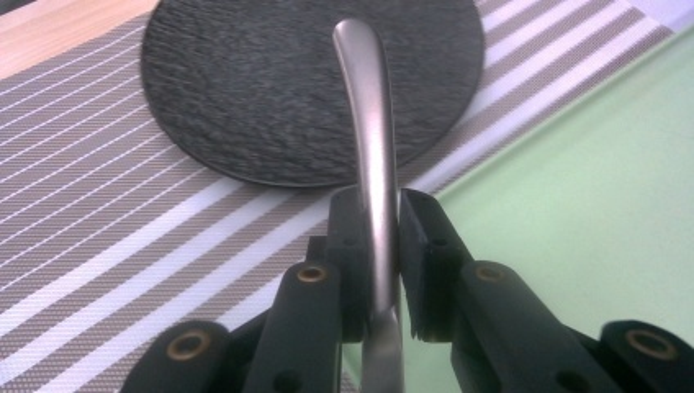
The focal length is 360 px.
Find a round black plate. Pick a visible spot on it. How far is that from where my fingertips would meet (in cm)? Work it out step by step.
Where the fingertips would meet: pixel (377, 220), depth: about 11.4 cm
Round black plate: pixel (246, 94), depth: about 20.9 cm
Ahead = object depth - fingertip depth = 20.9 - 11.4 = 9.5 cm
Right of the fingertips: about -6.9 cm
Down from the fingertips: about -6.8 cm
Straight-line distance = sqrt(ahead^2 + right^2 + down^2) = sqrt(9.5^2 + (-6.9)^2 + (-6.8)^2) = 13.6 cm
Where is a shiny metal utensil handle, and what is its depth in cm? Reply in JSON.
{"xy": [356, 36], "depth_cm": 11.0}
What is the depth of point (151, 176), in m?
0.21
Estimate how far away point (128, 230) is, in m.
0.20
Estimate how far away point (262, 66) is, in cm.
21.8
